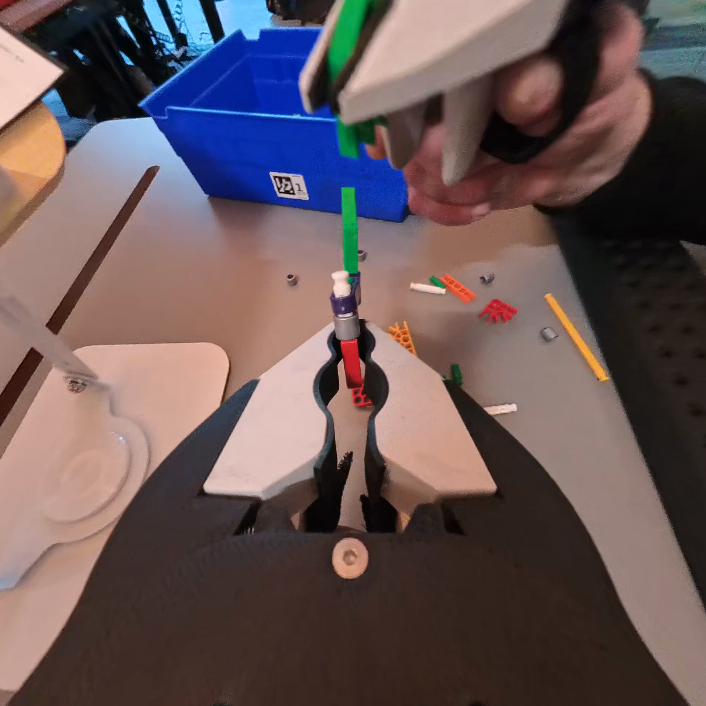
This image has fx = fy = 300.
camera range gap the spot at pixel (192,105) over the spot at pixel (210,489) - 28.2 cm.
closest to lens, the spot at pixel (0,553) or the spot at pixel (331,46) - The spot at pixel (331,46).
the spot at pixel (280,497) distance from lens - 6.4 cm.
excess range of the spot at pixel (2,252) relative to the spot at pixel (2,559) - 16.8 cm.
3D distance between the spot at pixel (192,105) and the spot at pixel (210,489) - 45.3 cm.
